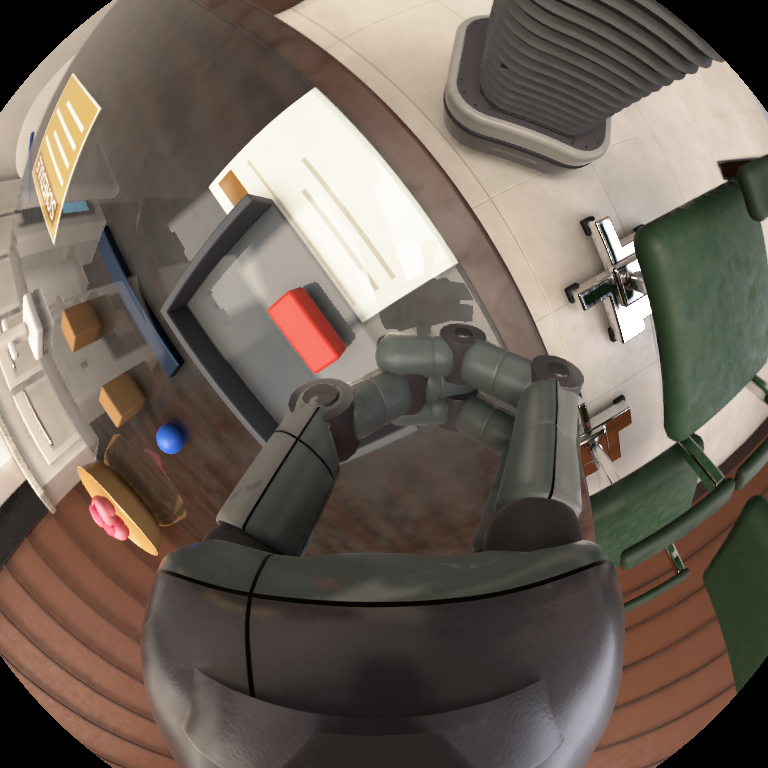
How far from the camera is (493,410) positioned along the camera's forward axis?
95 mm

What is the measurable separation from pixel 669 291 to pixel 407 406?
0.561 m

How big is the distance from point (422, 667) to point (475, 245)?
0.667 feet

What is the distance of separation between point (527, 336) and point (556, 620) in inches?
7.94

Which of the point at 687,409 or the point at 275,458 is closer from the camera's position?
the point at 275,458

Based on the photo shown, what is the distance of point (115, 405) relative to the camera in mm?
236

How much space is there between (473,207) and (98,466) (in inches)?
48.49

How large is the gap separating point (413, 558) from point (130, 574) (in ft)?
7.091

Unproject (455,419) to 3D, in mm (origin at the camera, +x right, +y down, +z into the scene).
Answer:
(27, 13, 103)

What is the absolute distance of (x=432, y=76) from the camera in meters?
0.544

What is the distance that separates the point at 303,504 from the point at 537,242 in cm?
102.5

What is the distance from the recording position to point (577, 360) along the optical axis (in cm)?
92.5

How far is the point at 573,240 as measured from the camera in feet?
2.426

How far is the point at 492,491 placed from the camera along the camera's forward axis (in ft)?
0.244

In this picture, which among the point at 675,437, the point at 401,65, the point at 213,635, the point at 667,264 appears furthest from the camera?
the point at 401,65

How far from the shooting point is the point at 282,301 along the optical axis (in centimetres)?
16.8

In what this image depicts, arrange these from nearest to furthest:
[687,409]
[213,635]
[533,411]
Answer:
[213,635] → [533,411] → [687,409]

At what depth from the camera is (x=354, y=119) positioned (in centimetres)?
13.7

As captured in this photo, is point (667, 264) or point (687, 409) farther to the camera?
point (687, 409)

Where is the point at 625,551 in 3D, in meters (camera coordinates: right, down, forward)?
(0.503, 0.349, 0.362)

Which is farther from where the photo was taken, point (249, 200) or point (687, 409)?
point (687, 409)

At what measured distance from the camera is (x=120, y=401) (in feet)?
0.801

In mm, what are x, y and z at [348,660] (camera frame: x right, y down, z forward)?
(-4, 28, 19)
